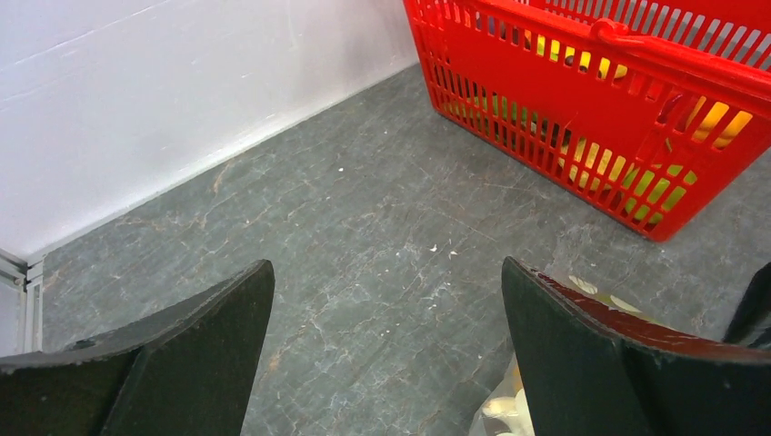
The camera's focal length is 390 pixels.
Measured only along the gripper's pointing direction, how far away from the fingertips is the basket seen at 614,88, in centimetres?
About 22.5 cm.

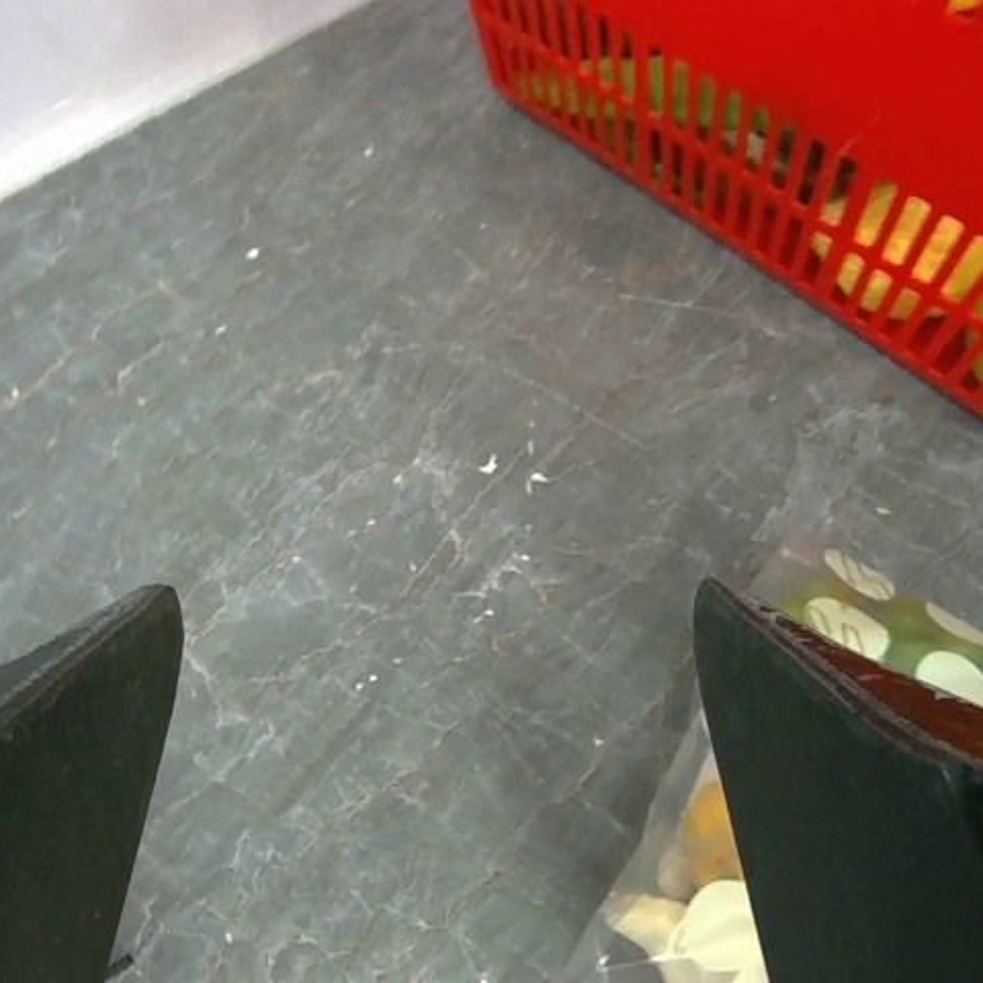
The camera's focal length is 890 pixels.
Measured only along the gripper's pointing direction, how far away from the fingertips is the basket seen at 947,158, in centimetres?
About 21.4 cm.

